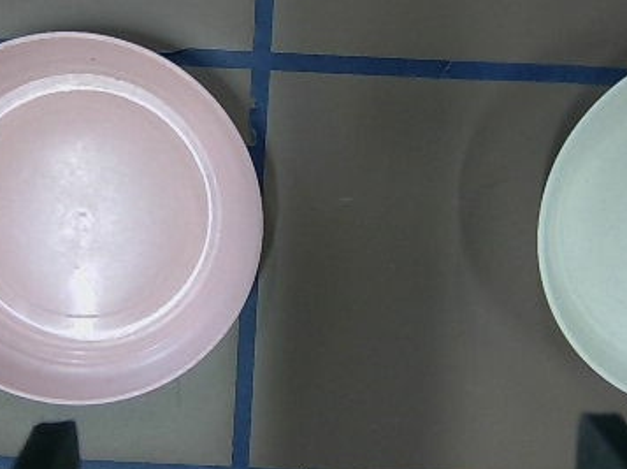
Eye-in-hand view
Compute the distance along the gripper's forward axis from the finger tips to the pink plate at column 74, row 218. Answer in a sentence. The forward distance from the fingertips along the gripper's axis to the pink plate at column 74, row 218 is 29.8 cm.
The pink plate at column 74, row 218 - right of the hand or not? (yes/no) No
